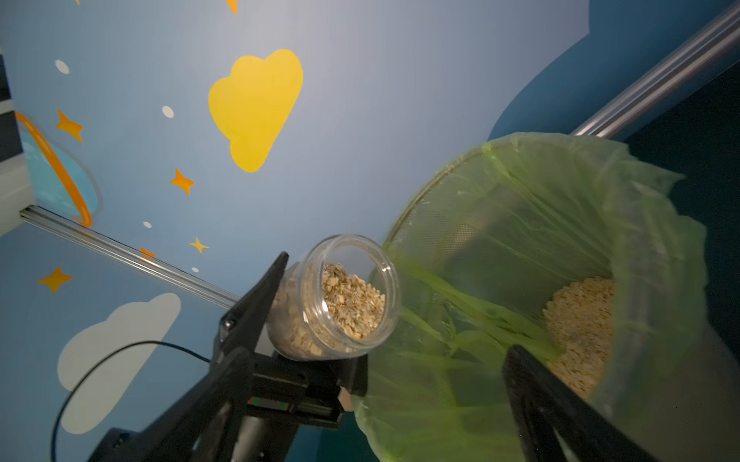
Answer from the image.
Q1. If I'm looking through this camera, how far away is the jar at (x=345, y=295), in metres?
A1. 0.190 metres.

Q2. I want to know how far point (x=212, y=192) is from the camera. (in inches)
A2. 23.6 inches.

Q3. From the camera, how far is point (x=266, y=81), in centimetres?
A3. 45.0 centimetres.

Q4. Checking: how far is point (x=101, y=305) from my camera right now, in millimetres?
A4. 653 millimetres.

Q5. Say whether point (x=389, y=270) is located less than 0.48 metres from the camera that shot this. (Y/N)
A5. Y.

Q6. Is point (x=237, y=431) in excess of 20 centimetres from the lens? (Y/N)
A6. N.

